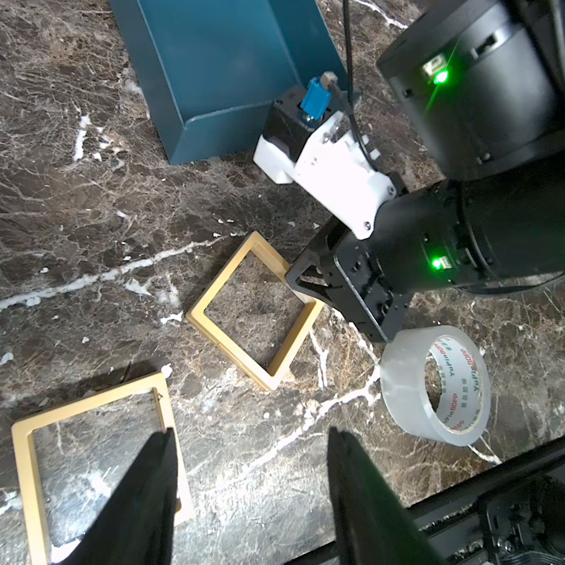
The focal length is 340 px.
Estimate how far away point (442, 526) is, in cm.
31.7
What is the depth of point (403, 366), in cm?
31.5
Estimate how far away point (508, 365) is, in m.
0.41
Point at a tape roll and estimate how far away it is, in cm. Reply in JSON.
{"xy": [453, 424], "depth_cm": 31.8}
